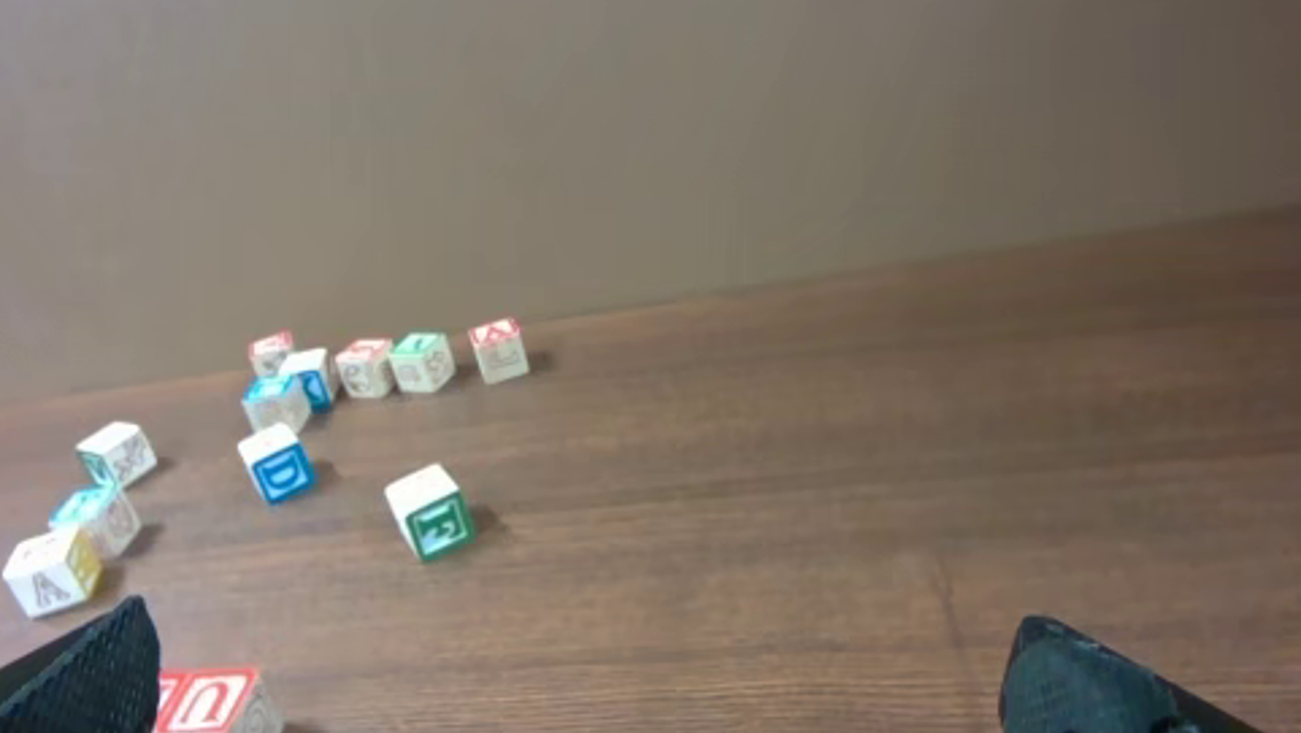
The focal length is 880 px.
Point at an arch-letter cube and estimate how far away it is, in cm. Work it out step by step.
Pixel: (52, 569)
Edge pixels: (37, 535), (66, 606)
Size in the image = sqrt((66 - 37)^2 + (606 - 535)^2) = 77 px
Real size ≈ 3.9 cm
Depth = focal length * real size / size in the image = 880 * 3.9 / 77 = 44.6 cm
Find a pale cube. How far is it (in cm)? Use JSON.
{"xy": [496, 339], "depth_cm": 56.9}
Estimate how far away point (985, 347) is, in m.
0.49
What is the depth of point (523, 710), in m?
0.33
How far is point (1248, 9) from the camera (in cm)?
51.7
